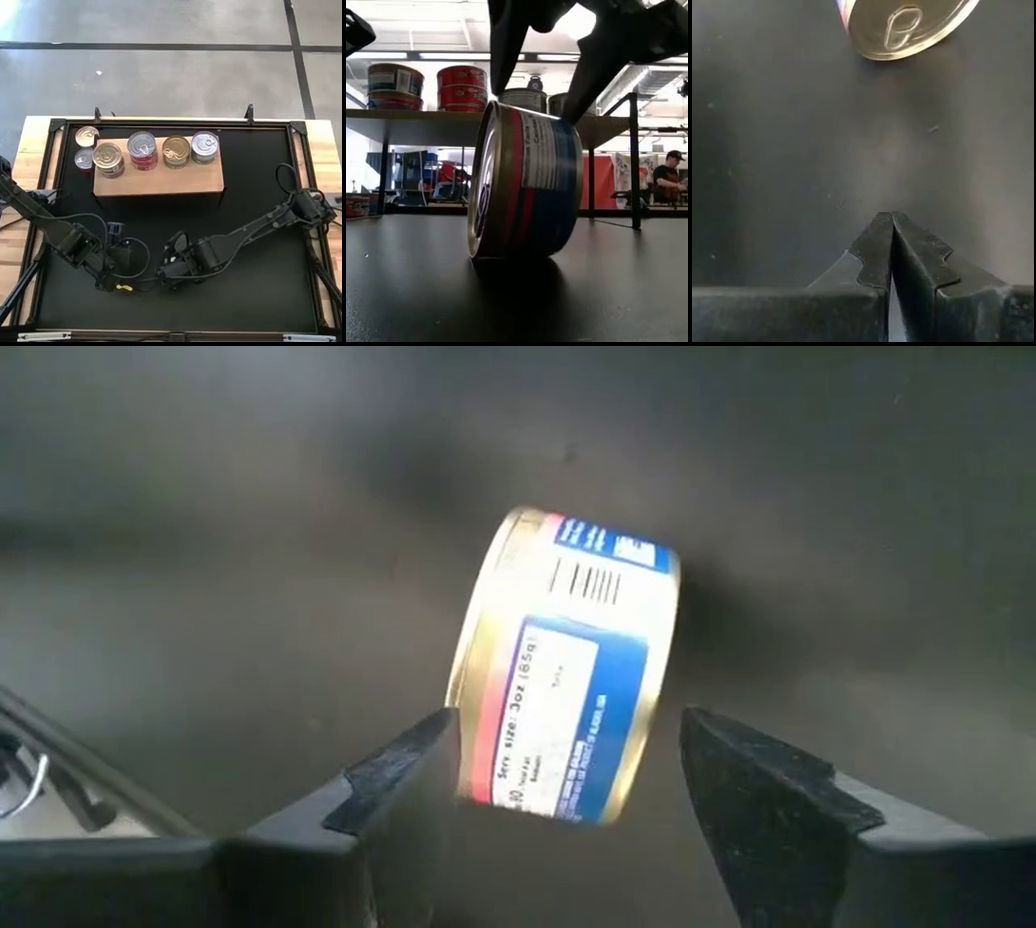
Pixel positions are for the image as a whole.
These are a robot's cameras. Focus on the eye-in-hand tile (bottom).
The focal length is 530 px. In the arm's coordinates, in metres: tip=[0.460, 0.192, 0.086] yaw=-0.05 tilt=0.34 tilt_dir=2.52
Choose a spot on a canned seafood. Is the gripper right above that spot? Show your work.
Canned seafood: at (564, 669)
Going straight down, the gripper lands at: (581, 718)
Gap right in the image ~ -0.004 m
Gap up in the image ~ 0.010 m
Image right, in the arm's axes = (cos(yaw), sin(yaw)) = (cos(-0.05), sin(-0.05)) = (0.999, -0.050)
Image up, in the arm's axes = (-sin(yaw), cos(yaw)) = (0.050, 0.999)
Move = gap right * image right + gap up * image up = -0.004 * (0.999, -0.050) + 0.010 * (0.050, 0.999) = (-0.003, 0.010) m
New position = tip + move = (0.460, 0.192) + (-0.003, 0.010) = (0.457, 0.202) m
Distance to move = sqrt((-0.003)**2 + 0.010**2) = 0.010 m
Lined up (within 0.02 m)? 0.010 < 0.02, so yes
